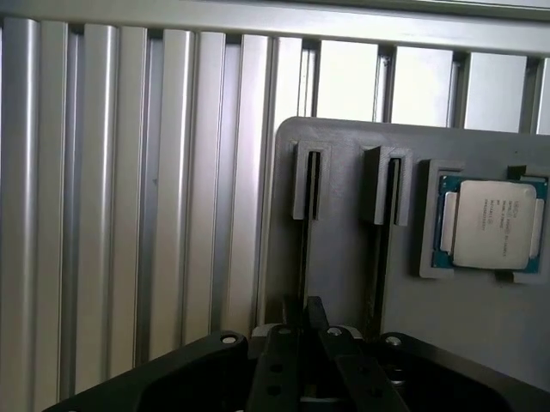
1. How far away from the viewer does the ram located at (307, 258) sit?
About 153 millimeters.
2. Give me the depth of the grey holder located at (344, 284).
About 172 millimeters.
3. What's the distance to the processor chip located at (491, 225) from the camera position?
About 159 millimeters.
4. Find the distance between the surface at (76, 303) and the camera.
About 180 millimeters.
5. How far away from the viewer does the surface at (414, 324) sit?
About 174 millimeters.
6. What is the direct line distance between the processor chip located at (491, 225) and the grey holder located at (344, 284)?
About 75 millimeters.
